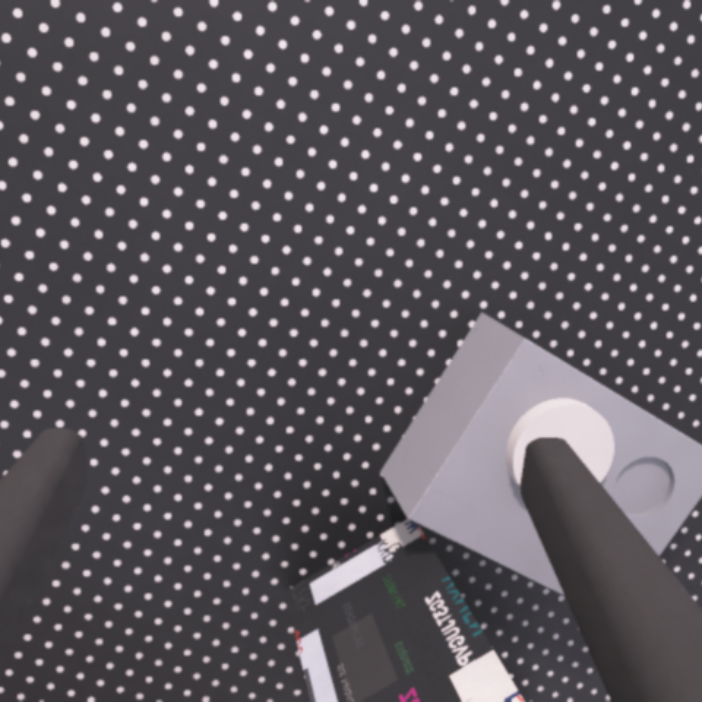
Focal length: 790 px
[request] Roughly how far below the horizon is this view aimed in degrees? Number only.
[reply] 70
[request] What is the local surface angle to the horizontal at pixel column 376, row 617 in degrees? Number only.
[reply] 90
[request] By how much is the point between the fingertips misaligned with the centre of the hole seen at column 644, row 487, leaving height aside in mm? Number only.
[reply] 211
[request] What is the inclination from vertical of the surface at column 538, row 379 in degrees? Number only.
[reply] 90
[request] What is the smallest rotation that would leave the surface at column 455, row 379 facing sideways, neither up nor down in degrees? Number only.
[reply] 0
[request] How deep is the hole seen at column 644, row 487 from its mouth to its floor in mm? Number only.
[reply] 4
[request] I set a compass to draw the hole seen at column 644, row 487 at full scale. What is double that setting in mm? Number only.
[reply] 31
